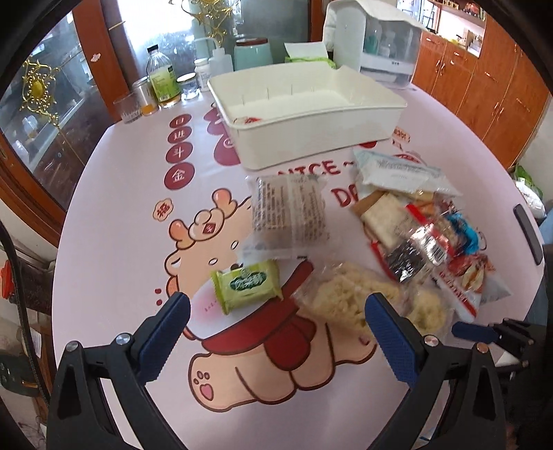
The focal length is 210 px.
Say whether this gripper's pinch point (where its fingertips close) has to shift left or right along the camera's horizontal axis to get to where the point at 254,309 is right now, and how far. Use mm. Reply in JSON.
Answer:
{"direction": "left", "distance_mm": 21}

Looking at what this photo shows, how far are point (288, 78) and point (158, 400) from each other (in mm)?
599

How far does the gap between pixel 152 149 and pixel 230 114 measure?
17.4cm

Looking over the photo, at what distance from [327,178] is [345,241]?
10.1cm

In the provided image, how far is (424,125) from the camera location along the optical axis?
0.378 metres

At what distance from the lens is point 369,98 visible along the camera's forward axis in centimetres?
34.3

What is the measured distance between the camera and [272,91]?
0.400 meters

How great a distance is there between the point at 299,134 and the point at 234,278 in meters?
0.199

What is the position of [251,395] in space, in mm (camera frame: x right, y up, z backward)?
(-23, -157, -163)

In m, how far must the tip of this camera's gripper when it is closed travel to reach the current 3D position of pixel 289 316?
0.087

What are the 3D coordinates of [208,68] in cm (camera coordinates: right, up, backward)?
(-17.3, 43.3, -40.9)

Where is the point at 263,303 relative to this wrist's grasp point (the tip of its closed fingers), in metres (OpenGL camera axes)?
(-0.012, -0.035, -0.079)

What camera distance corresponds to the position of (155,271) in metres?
0.230

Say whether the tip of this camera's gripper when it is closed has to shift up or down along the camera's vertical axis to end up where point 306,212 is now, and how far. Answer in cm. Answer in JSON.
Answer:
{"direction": "up", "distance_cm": 5.7}

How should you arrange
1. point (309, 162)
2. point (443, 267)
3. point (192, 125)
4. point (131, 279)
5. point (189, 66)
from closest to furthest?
point (443, 267), point (131, 279), point (309, 162), point (192, 125), point (189, 66)

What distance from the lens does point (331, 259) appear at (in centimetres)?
23.0

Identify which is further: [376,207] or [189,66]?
[189,66]

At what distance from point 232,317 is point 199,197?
0.168 metres

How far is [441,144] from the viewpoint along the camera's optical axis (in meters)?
0.343

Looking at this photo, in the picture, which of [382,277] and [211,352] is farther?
[382,277]

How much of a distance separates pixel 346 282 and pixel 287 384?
0.379 feet

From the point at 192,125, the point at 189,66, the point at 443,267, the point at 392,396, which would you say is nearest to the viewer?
the point at 392,396

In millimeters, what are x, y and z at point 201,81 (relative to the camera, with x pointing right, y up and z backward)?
(-201, 417, -443)

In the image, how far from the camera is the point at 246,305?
0.208m

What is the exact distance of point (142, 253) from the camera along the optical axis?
0.242m

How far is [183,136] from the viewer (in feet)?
1.194
